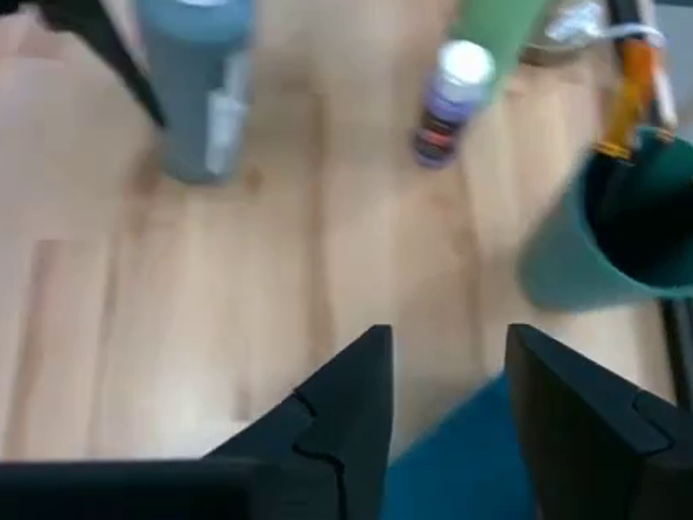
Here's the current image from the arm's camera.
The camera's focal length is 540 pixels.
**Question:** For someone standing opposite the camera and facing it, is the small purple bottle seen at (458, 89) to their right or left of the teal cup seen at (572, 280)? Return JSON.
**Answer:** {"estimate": "right"}

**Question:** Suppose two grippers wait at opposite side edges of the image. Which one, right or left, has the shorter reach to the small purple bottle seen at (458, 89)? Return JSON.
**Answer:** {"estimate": "right"}

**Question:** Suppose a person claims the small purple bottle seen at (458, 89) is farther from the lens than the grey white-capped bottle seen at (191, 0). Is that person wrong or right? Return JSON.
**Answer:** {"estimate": "right"}

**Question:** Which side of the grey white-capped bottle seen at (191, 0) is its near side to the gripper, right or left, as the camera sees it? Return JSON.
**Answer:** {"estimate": "right"}

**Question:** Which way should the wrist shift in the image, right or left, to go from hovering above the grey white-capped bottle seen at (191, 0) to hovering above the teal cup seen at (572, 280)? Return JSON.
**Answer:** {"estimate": "right"}

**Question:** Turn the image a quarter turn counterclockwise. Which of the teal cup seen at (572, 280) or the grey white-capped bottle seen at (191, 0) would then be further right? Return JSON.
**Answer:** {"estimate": "the teal cup"}

